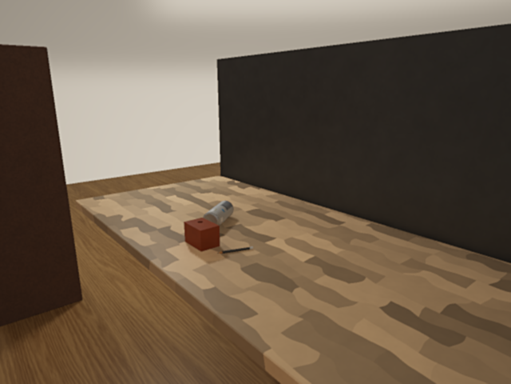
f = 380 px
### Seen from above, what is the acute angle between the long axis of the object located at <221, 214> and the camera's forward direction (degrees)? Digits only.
17

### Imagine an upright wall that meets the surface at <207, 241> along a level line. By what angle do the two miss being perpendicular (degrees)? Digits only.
90

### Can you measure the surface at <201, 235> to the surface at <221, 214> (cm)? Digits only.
18.0

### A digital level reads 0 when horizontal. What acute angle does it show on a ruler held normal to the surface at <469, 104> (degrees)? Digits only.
0

